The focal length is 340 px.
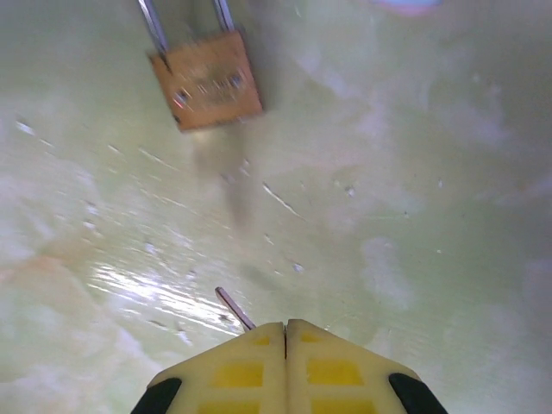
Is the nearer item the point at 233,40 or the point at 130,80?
the point at 233,40

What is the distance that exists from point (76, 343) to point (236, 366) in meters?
0.09

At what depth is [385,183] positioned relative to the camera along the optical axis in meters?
0.11

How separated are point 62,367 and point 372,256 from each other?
0.414ft

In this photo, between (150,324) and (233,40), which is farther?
(150,324)

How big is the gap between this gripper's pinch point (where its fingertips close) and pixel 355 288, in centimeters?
3.4

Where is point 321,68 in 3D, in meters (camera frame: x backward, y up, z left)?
(-0.113, 0.047, -0.015)

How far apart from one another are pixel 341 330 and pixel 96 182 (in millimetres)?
105

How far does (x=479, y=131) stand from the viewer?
107 millimetres

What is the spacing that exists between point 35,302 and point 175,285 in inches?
2.32

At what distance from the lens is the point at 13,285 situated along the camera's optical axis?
0.13 metres

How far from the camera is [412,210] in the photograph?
11.1cm

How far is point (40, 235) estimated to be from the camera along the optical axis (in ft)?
0.42

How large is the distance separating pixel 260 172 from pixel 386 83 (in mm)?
52

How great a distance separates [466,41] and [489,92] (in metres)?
0.02

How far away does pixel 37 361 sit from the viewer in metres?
0.13

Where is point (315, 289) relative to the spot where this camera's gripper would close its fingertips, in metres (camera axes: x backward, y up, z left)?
(-0.023, 0.008, -0.011)

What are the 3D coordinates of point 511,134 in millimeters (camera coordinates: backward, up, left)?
(-106, 23, -74)

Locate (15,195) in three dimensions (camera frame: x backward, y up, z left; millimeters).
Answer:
(-130, 5, 103)

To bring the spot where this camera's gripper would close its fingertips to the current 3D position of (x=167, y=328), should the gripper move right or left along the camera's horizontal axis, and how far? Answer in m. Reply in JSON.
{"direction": "left", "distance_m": 0.043}

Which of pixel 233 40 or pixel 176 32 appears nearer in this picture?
pixel 233 40

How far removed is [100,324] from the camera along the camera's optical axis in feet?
0.42

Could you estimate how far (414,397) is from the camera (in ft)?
0.19

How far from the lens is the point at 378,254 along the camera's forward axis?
0.11 meters

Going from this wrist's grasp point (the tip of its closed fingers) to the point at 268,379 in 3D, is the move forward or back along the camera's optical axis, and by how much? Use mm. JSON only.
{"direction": "back", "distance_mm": 30}
